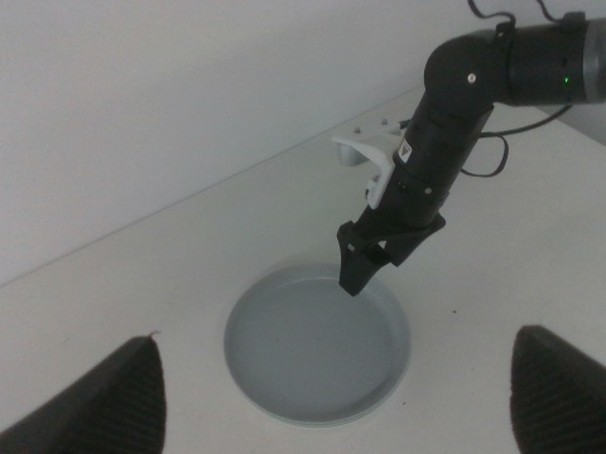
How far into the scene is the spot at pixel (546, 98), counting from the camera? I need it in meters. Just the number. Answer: 0.372
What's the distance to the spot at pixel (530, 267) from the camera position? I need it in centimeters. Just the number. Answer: 63.9
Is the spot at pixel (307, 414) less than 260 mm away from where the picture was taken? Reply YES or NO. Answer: NO
